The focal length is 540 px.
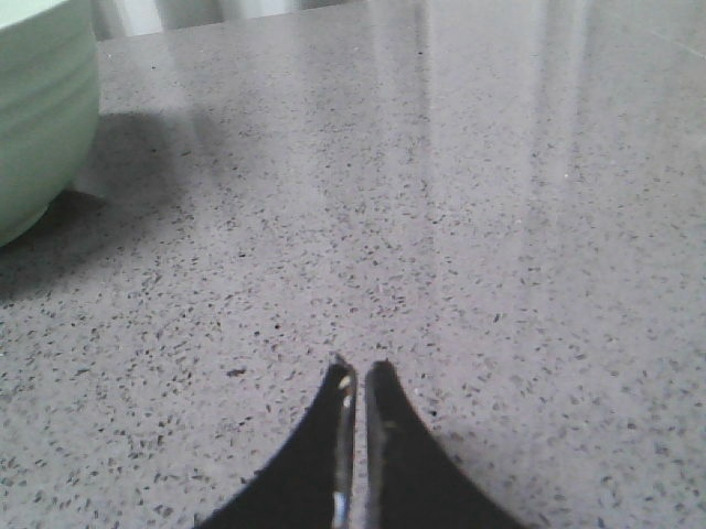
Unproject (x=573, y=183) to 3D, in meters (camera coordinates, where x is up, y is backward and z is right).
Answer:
(0.031, -0.244, 0.097)

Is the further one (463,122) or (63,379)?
(463,122)

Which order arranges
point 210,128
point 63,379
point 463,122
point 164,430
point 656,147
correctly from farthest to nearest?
1. point 210,128
2. point 463,122
3. point 656,147
4. point 63,379
5. point 164,430

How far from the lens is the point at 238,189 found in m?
0.275

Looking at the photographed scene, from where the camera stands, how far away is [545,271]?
0.199 meters

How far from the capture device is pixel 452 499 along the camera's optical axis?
6.7cm

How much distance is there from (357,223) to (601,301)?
0.338 ft

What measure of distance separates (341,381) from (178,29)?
558 mm

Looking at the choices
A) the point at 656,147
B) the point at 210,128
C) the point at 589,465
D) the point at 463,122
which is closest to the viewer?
the point at 589,465

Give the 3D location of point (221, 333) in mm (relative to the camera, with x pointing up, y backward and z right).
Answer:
(-28, -191, -48)

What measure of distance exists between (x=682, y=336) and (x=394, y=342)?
0.089m

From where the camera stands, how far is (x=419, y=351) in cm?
17.5

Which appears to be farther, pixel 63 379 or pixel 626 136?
pixel 626 136

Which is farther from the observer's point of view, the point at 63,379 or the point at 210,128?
the point at 210,128

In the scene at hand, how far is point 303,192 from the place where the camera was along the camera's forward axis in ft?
0.871

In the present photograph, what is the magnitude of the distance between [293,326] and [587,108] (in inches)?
8.59

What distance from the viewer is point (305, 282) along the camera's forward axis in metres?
0.209

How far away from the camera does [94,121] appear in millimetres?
256

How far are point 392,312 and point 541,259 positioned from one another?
0.062 m

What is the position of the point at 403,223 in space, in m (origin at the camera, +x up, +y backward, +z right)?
(0.013, -0.234, 0.020)

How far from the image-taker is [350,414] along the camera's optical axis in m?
0.091

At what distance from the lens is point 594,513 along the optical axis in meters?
0.129

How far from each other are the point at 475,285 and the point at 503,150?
0.352ft
